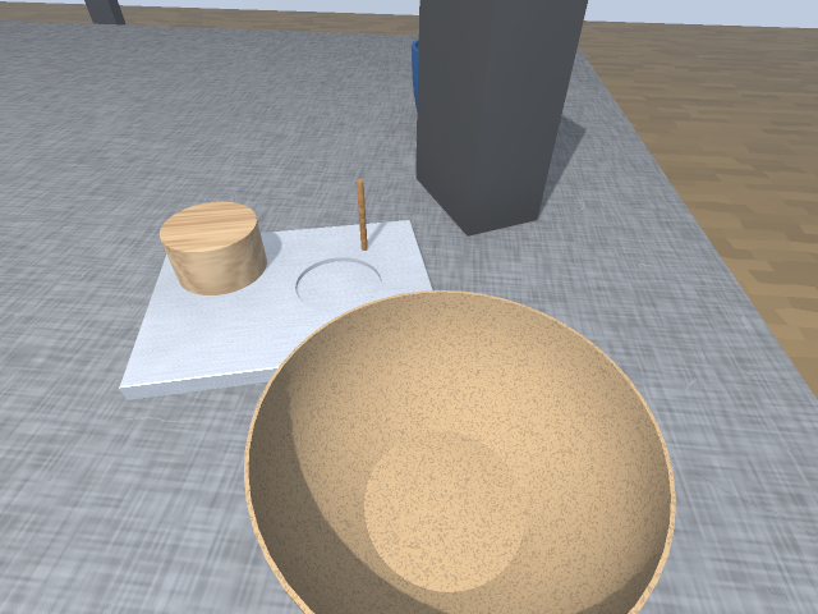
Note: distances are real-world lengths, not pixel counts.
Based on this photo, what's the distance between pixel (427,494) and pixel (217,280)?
~16.0 cm

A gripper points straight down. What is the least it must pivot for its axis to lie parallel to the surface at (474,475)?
~90 deg

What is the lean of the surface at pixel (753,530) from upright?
~90 deg

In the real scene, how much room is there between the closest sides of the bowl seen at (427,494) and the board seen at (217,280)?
~2.4 cm

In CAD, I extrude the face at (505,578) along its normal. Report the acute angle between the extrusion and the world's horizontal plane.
~54 deg

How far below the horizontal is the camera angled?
~43 deg

